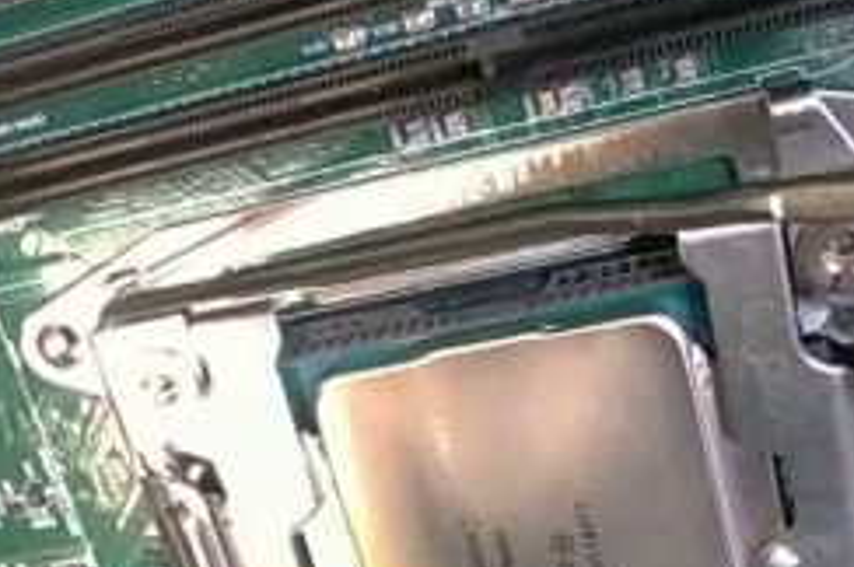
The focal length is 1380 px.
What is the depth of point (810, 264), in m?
0.126
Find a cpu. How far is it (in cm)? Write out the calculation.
Location: (533, 505)
Endpoints: (334, 517), (725, 459)
Apparent size = sqrt((725 - 334)^2 + (517 - 459)^2) = 395 px
Physical size: about 4.0 cm
Depth = focal length * physical size / apparent size = 1380 * 4.0 / 395 = 14.0 cm
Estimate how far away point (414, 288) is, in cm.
13.7
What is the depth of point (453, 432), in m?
0.139
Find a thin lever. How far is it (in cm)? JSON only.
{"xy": [631, 215], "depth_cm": 13.0}
